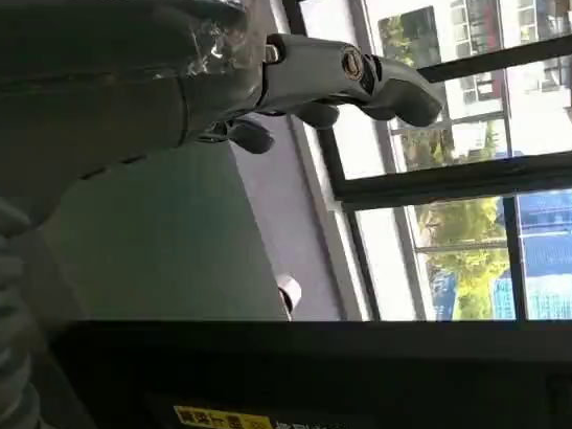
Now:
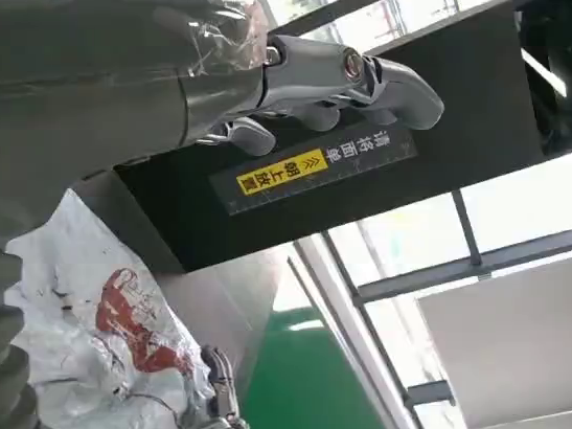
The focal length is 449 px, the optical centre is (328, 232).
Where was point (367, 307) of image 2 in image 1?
hidden
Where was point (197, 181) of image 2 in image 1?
[132, 392]
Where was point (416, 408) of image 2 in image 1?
out of view
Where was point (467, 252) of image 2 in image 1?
hidden
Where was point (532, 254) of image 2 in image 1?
out of view
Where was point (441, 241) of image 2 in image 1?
hidden
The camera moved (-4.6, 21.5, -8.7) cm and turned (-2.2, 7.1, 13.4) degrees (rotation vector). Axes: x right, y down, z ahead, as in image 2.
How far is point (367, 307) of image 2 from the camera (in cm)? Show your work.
Same point in image 1: hidden, so can't triangulate
Depth by eye ≈ 314.5 cm
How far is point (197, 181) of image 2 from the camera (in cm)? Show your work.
Same point in image 1: (132, 392)
Lens distortion: small
With the camera's turn undone = (132, 392) rotated by (2.2, -7.1, -13.4) degrees = (109, 431)
Shift in y = 431 − 181 = 250 px
Pixels from centre = 431 − 232 = 199 px
Depth = (focal length × move down − pixels from centre × move ahead) ÷ shift = (449 × 21.5 − 199 × (-8.7)) ÷ 250 = (9653.5 − (-1731.3)) ÷ 250 = 11384.8 ÷ 250 = 45.5 cm
